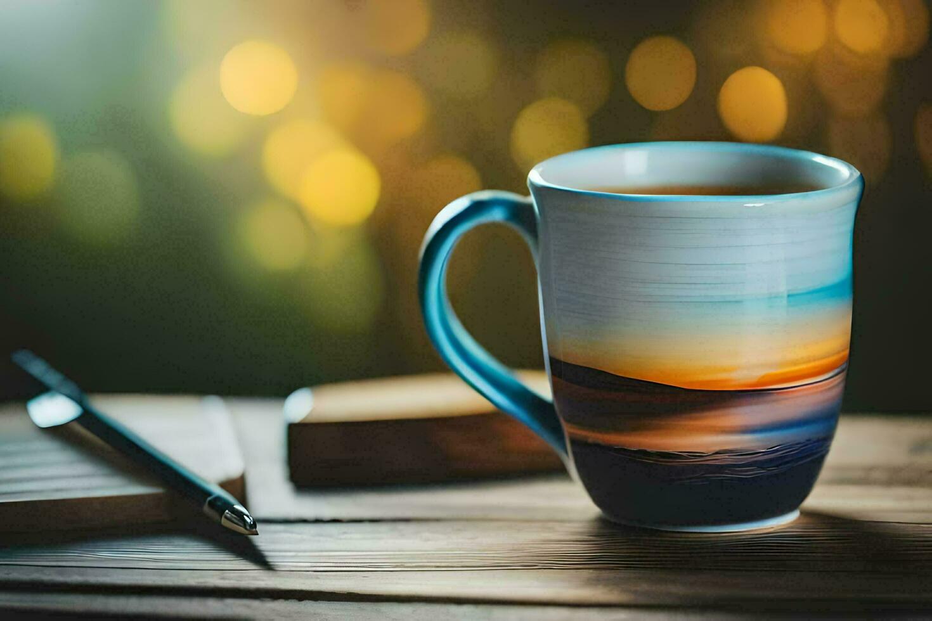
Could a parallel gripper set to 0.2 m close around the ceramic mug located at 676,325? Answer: yes
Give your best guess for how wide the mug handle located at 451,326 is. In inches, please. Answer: 1.4 in
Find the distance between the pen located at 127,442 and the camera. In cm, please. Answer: 43.3 cm
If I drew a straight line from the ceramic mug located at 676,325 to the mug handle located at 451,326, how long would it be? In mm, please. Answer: 71 mm
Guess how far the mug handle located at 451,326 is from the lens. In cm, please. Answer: 41.8 cm
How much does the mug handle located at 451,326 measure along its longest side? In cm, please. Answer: 7.8 cm
